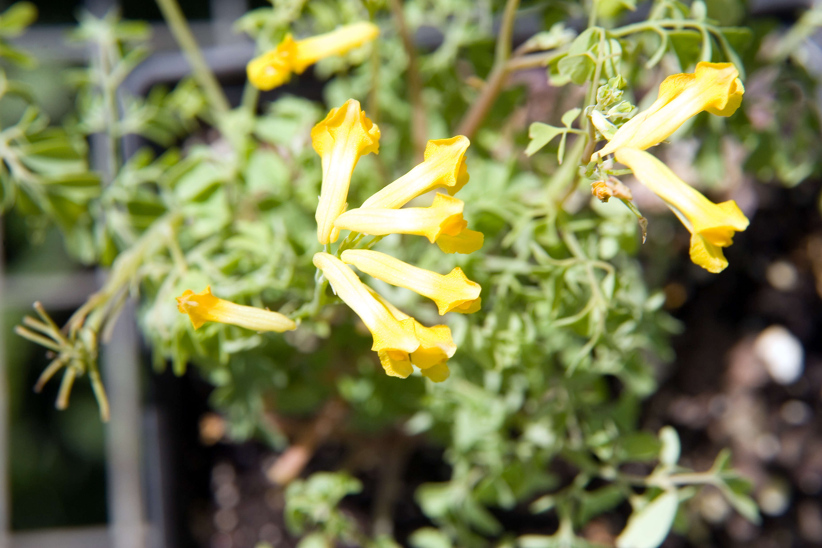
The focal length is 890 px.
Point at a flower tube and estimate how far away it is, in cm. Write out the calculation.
Pixel: (681, 106)
Edges: (597, 154), (738, 71)
Size in pixels = √((738 − 597)² + (154 − 71)²) = 164 px
Actual size ≈ 1.7 cm
Depth = focal length × actual size ÷ size in pixels = 890 × 1.7 ÷ 164 = 9.2 cm
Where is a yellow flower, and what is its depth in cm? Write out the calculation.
Pixel: (417, 222)
Edges: (337, 218), (482, 234)
Size in pixels = √((482 − 337)² + (234 − 218)²) = 146 px
Actual size ≈ 1.6 cm
Depth = focal length × actual size ÷ size in pixels = 890 × 1.6 ÷ 146 = 9.8 cm
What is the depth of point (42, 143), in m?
0.13
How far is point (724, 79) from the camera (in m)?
0.09
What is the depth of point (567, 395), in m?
0.14
